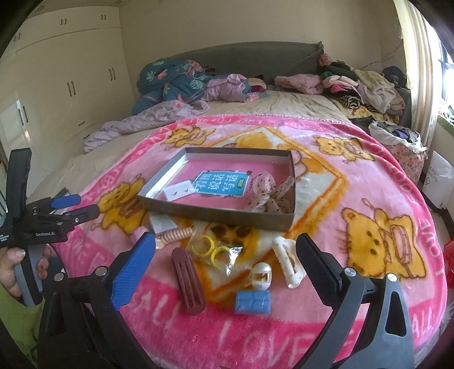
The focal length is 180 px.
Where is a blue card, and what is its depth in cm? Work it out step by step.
Location: (221, 184)
Edge pixels: (192, 181), (246, 184)
Size in pixels = √((246 - 192)² + (184 - 181)²) = 54 px
Real size ≈ 12.7 cm
Depth = focal length × real size / size in pixels = 180 × 12.7 / 54 = 42.3 cm
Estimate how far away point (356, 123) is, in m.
1.142
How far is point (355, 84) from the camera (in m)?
1.058
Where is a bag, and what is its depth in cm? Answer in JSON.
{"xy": [213, 251], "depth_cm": 25.3}
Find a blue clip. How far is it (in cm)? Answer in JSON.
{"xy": [252, 302], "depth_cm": 17.5}
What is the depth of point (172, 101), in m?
1.056
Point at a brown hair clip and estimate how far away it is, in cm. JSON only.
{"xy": [188, 279], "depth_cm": 22.3}
